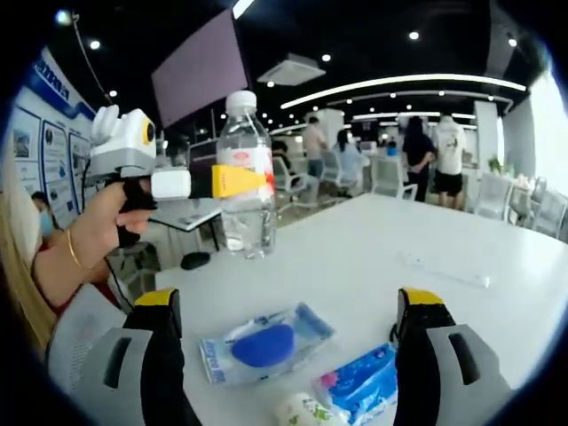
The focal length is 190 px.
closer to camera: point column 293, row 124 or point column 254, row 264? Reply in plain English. It's point column 254, row 264.
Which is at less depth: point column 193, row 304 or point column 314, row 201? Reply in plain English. I'd say point column 193, row 304.
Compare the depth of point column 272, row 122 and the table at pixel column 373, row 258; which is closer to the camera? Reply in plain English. Looks like the table at pixel column 373, row 258.
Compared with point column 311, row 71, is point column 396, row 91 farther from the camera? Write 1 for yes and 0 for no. 1
